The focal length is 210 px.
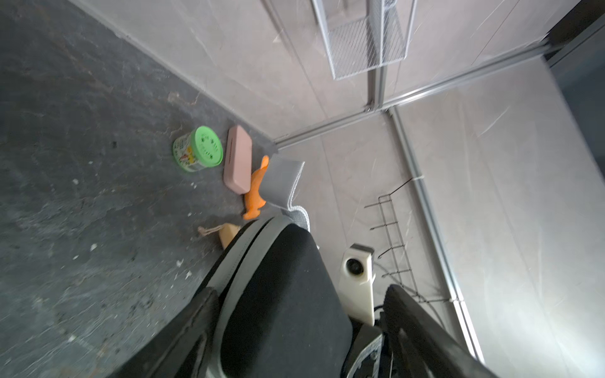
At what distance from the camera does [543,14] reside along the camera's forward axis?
0.55 metres

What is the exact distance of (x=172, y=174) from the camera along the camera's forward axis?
0.35 meters

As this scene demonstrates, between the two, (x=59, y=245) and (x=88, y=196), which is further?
(x=88, y=196)

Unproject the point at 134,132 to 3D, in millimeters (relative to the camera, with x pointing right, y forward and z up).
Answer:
(-243, 306, 65)

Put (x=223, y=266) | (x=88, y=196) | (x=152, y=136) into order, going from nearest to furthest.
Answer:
1. (x=223, y=266)
2. (x=88, y=196)
3. (x=152, y=136)

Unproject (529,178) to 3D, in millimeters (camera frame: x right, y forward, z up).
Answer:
(704, 651, 7)

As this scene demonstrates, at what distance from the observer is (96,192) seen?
24.5 cm

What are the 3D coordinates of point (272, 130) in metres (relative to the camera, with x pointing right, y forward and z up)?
(-0.112, 0.807, 0.179)

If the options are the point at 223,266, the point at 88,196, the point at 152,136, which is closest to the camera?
the point at 223,266

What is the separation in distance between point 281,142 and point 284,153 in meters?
0.05

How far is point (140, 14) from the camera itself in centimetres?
32.5

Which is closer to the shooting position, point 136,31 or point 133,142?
point 133,142

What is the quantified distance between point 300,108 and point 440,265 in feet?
2.17

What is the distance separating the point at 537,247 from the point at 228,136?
0.93m

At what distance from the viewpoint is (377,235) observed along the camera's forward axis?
76.9 centimetres

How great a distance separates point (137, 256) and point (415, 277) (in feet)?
2.53

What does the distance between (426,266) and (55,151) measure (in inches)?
34.79

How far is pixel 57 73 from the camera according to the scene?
0.24 metres

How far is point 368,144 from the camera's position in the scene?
0.82m

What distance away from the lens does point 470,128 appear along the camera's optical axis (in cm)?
71.9

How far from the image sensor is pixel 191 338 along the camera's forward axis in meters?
0.07

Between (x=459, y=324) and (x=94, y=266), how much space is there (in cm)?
88.2
